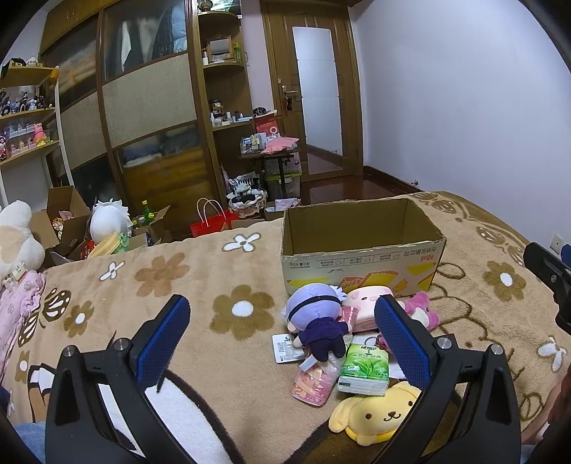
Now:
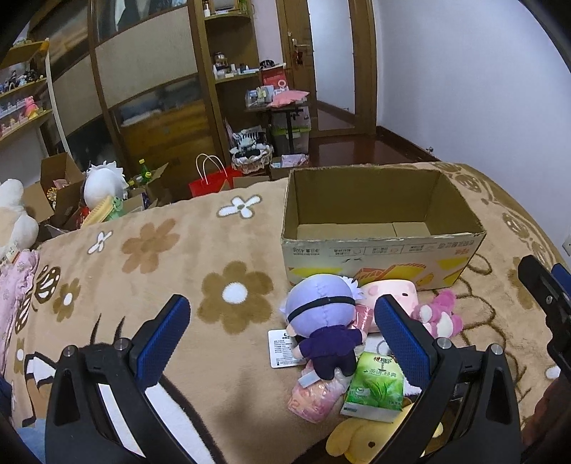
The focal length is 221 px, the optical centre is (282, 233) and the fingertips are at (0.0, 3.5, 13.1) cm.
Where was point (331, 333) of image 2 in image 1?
[322, 323]
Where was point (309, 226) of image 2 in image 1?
[302, 254]
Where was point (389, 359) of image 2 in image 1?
[374, 347]
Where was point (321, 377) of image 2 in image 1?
[318, 359]
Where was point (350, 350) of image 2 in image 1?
[339, 335]
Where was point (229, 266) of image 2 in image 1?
[236, 288]
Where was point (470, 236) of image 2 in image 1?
[431, 243]
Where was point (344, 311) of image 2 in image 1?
[332, 306]
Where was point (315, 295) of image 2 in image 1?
[308, 295]
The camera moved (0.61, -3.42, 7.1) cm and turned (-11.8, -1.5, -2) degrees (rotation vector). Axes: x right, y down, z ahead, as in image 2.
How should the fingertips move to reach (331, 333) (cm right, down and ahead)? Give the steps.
Match in image 1: (322, 323)
Lens distortion: small
Corrected for the turn = (322, 323) rotated by (11.8, 1.5, 2) degrees = (323, 275)
Shift in y = 275 - 333 = -58 px
Pixels from centre = 275 - 233 = 42 px
Depth = (focal length · move down - pixels from centre · move ahead) / shift = (221 · (-3.42) - 42 · 7.1) / (-58) = (-755.82 - 298.2) / (-58) = -1054.02 / (-58) = 18.2 cm
Right of the camera ≈ 4.4 cm
Down from the camera ≈ 9.0 cm
Offset = (right, down, depth) - fingertips = (4.4, 9.0, 18.2) - (0.0, 3.5, 13.1) = (4.4, 5.5, 5.1) cm
Would the fingertips close on that exact spot? no
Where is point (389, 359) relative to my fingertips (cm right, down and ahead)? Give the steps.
Match in image 1: (374, 347)
Lens distortion: too large to triangulate
Depth ≈ 18.0 cm
Right of the camera ≈ 10.9 cm
Down from the camera ≈ 12.9 cm
Offset = (right, down, depth) - fingertips = (10.9, 12.9, 18.0) - (0.0, 3.5, 13.1) = (10.9, 9.4, 4.9) cm
Would the fingertips close on that exact spot? no
